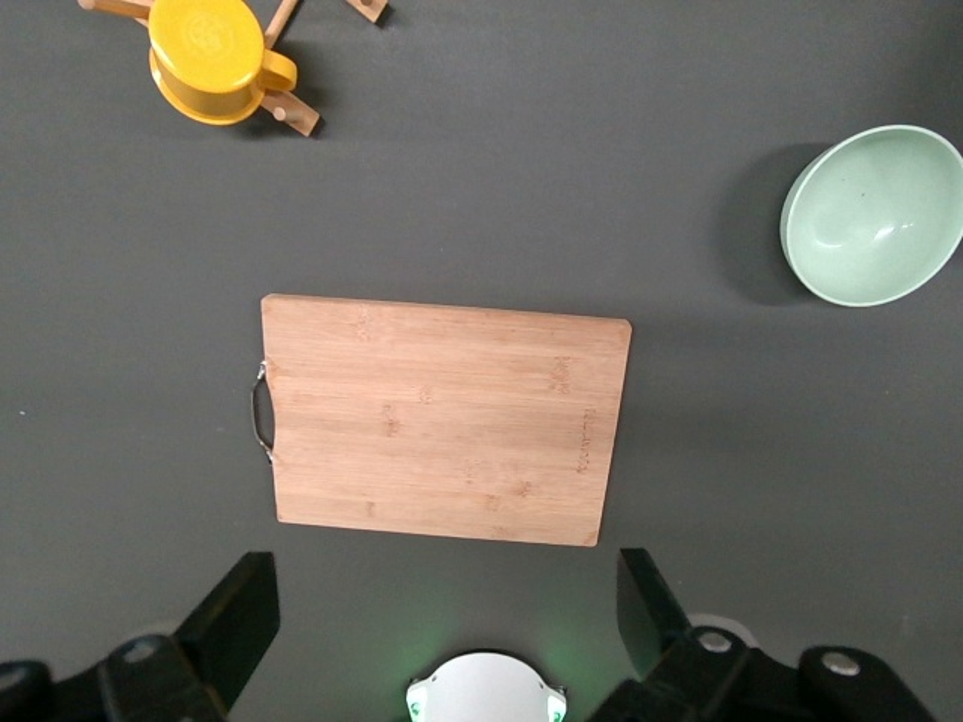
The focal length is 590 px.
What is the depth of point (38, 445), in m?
0.590
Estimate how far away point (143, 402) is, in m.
0.571
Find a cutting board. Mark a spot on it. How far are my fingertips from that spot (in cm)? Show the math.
Where the fingertips would meet: pixel (449, 587), depth ≈ 16.4 cm
Cutting board: pixel (443, 441), depth ≈ 56.1 cm
Ahead = object depth - fingertip depth = 56.1 - 16.4 = 39.7 cm
Right of the fingertips ≈ -3.1 cm
Down from the fingertips ≈ 0.9 cm
Distance = sqrt(ahead^2 + right^2 + down^2) = sqrt(39.7^2 + (-3.1)^2 + 0.9^2) = 39.8 cm
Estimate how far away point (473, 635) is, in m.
0.655
